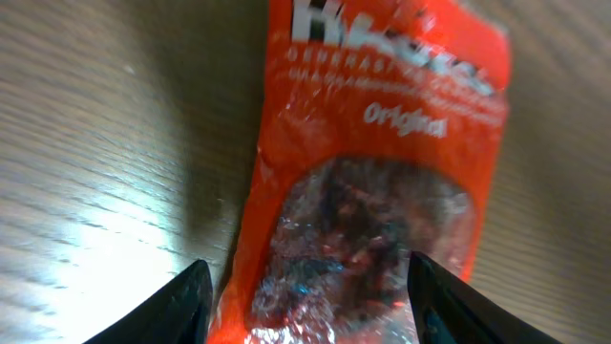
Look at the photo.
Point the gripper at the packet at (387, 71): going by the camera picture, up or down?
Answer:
It has to go up to point at the packet at (387, 71).
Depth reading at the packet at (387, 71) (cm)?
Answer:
Somewhere near 10.4 centimeters.
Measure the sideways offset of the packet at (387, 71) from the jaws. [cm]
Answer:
2.8 centimeters to the right, more or less.
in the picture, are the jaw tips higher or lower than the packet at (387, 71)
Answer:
The jaw tips are lower in the picture.
